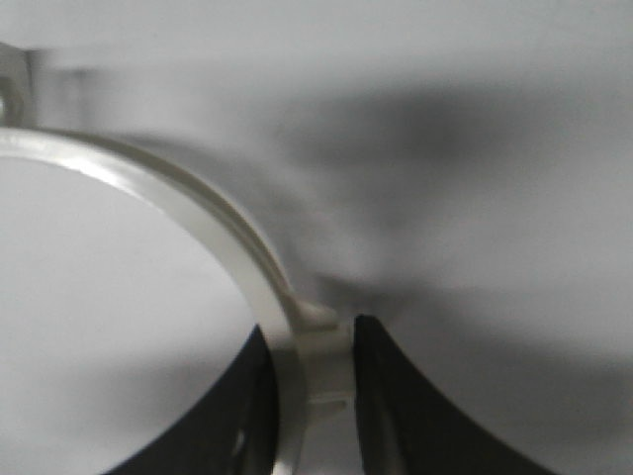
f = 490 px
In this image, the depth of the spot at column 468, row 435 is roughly 68mm.
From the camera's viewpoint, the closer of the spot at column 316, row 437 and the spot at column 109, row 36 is the spot at column 316, row 437.
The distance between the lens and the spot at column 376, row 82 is 125mm.
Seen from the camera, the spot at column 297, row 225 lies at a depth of 129mm.
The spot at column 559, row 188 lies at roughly 129mm from the camera.
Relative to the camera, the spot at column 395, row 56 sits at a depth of 125mm.
